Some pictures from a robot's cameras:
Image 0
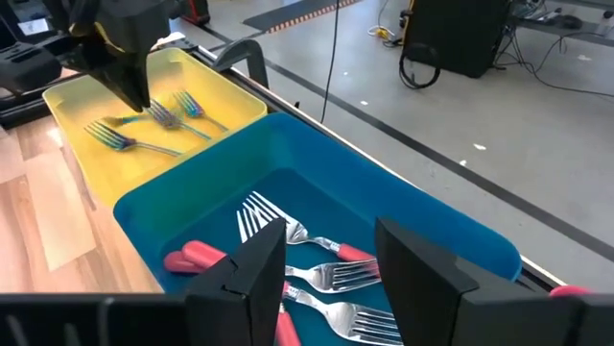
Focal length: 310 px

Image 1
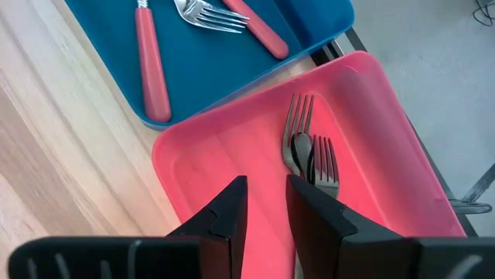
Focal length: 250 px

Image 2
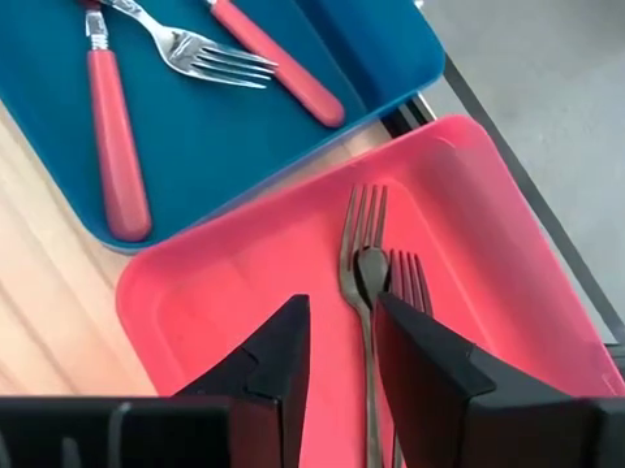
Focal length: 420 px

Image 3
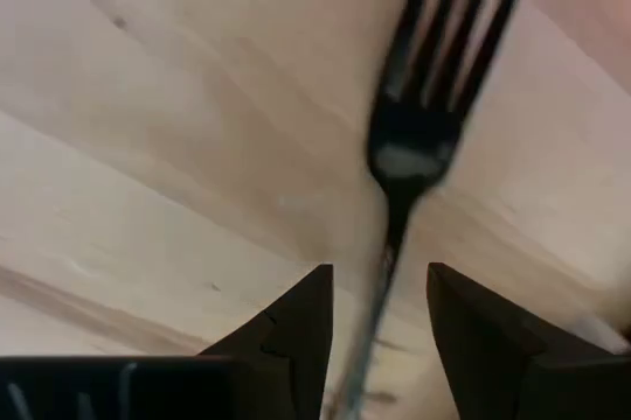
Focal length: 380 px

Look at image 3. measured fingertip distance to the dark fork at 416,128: 4 cm.
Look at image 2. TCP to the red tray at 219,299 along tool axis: 10 cm.
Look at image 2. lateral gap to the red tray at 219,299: Left: 6 cm.
